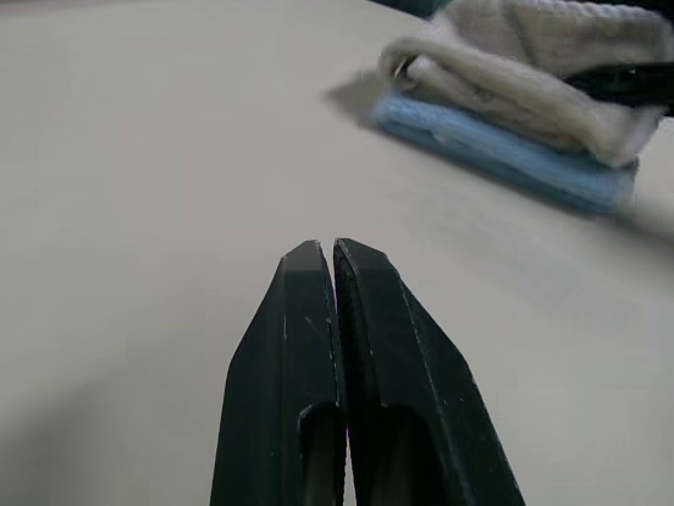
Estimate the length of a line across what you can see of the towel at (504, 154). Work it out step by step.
Real size ~ 16.2 cm
Opposite edges: (373, 114), (631, 194)
Apparent size = sqrt((631 - 373)**2 + (194 - 114)**2) = 270 px
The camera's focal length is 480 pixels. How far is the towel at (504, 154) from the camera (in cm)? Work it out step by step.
Distance from the camera = focal length * real size / apparent size = 480 * 16.2 / 270 = 28.8 cm
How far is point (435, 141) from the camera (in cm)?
30.8
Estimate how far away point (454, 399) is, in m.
0.060
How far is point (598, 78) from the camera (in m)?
0.285
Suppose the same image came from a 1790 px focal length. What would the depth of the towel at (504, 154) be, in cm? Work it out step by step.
Distance from the camera = focal length * real size / apparent size = 1790 * 16.2 / 270 = 107.4 cm
